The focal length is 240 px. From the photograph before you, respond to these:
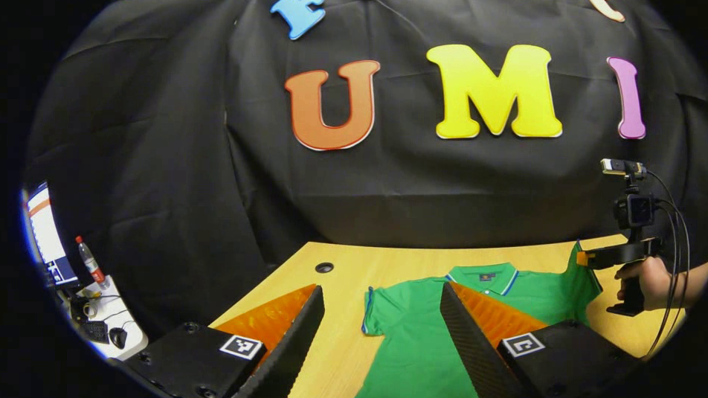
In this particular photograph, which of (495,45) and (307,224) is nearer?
(495,45)

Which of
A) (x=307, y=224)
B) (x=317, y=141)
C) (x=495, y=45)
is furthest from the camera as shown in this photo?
(x=307, y=224)

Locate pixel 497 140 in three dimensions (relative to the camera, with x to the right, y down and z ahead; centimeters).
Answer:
(34.9, -16.6, 49.3)

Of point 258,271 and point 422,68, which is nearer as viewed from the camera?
point 422,68

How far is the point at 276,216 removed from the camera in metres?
0.800

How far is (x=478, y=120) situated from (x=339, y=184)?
0.428 metres

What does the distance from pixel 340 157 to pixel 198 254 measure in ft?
1.937

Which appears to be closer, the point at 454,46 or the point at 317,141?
the point at 454,46

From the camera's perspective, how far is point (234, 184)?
0.749 m

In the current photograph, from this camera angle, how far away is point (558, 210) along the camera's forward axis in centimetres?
45.8

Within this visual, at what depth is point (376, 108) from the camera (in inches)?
23.38

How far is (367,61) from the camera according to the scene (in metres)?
0.567

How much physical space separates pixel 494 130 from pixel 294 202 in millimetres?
630

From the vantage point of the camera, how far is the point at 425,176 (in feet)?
1.946

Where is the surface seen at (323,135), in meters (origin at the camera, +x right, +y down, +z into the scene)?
(-0.091, -0.207, 0.667)

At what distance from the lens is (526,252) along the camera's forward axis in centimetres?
49.6

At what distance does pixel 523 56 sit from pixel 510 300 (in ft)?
2.189

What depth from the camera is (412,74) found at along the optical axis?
53.4 cm

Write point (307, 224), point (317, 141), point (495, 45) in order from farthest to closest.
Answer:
point (307, 224) → point (317, 141) → point (495, 45)

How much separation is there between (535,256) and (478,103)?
473 millimetres

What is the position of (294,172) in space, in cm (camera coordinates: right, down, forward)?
(-18.6, -9.3, 72.2)

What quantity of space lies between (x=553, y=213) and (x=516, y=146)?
0.237 metres

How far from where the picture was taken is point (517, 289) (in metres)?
0.370
